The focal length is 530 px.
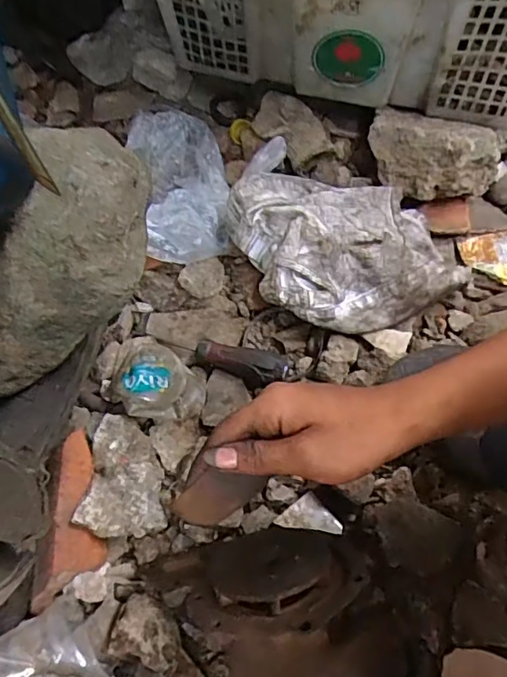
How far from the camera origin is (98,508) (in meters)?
0.447

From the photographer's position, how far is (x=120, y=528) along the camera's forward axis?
453 mm

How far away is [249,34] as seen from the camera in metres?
0.586

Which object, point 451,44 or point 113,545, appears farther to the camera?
point 451,44

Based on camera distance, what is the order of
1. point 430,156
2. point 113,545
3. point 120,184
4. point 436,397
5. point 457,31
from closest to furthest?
point 436,397 → point 120,184 → point 113,545 → point 457,31 → point 430,156

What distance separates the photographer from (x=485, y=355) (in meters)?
0.328

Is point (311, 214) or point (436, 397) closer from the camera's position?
point (436, 397)

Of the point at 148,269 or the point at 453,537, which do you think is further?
the point at 148,269

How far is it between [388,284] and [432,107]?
0.227 m

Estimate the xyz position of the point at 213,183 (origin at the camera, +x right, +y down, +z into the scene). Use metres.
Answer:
(-0.047, -0.185, 0.636)

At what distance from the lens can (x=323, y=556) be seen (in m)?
0.413

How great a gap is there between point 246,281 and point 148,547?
0.292m

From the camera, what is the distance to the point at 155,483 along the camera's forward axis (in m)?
0.479

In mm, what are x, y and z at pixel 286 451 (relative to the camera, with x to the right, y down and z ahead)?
(19, 67, 317)

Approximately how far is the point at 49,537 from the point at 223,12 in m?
0.536

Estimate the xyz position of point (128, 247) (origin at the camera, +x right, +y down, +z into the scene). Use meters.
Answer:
(-0.097, -0.070, 0.414)

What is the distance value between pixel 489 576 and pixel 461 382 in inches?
10.00

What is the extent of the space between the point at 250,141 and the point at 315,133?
83mm

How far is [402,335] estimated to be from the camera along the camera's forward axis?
1.840 feet

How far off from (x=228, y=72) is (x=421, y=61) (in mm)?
221

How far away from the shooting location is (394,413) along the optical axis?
0.323 metres

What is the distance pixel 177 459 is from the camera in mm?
495

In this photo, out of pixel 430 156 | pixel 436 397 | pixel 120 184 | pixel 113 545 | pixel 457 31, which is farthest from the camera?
pixel 430 156
